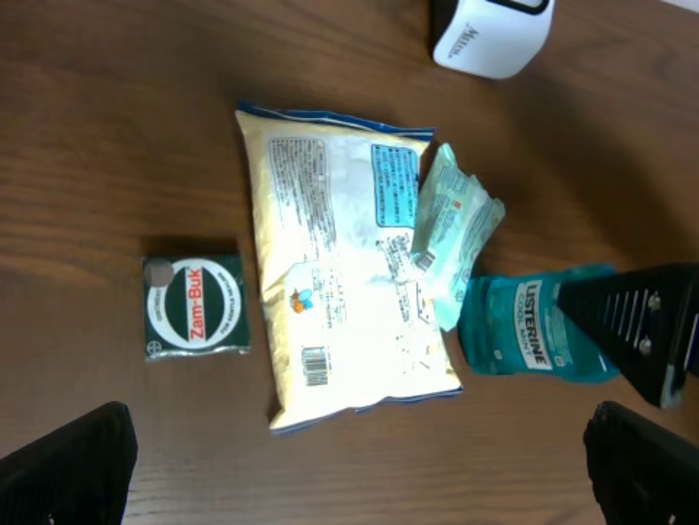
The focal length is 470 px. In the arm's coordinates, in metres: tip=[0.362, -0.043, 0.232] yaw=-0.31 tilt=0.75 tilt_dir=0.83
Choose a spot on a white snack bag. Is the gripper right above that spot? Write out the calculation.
White snack bag: at (350, 321)
Where the gripper would land: (224, 382)
Error right in the image: about 0.073 m
Error up in the image: about 0.039 m
Image right, in the arm's axes = (cos(yaw), sin(yaw)) = (cos(-0.31), sin(-0.31)) = (0.952, -0.305)
Image up, in the arm's axes = (-sin(yaw), cos(yaw)) = (0.305, 0.952)
Move = error right * image right + error up * image up = 0.073 * (0.952, -0.305) + 0.039 * (0.305, 0.952) = (0.081, 0.015) m
Target = tip + move = (0.362, -0.043) + (0.081, 0.015) = (0.443, -0.028) m
Length of the move = sqrt(0.081^2 + 0.015^2) = 0.082 m
Lined up (within 0.02 m)? 0.082 >= 0.02, so no
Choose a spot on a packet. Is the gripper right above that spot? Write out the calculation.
Packet: at (519, 334)
Where the gripper would land: (224, 382)
Error right in the image: about 0.181 m
Error up in the image: about 0.033 m
Image right, in the arm's axes = (cos(yaw), sin(yaw)) = (cos(-0.31), sin(-0.31)) = (0.952, -0.305)
Image up, in the arm's axes = (-sin(yaw), cos(yaw)) = (0.305, 0.952)
Move = error right * image right + error up * image up = 0.181 * (0.952, -0.305) + 0.033 * (0.305, 0.952) = (0.182, -0.024) m
Target = tip + move = (0.362, -0.043) + (0.182, -0.024) = (0.544, -0.067) m
Length of the move = sqrt(0.182^2 + (-0.024)^2) = 0.184 m
Lined up (within 0.02 m)? 0.184 >= 0.02, so no
